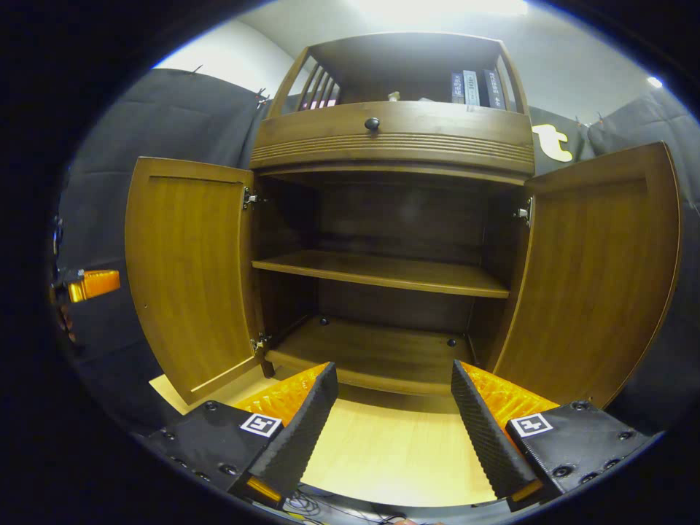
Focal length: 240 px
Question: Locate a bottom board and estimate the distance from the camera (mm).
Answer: (372, 354), 613 millimetres

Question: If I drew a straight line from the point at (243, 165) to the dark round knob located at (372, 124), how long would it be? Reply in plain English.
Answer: Measured point to point, the point at (243, 165) and the dark round knob located at (372, 124) are 950 millimetres apart.

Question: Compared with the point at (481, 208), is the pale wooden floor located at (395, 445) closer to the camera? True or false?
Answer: true

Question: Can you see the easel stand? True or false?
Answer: false

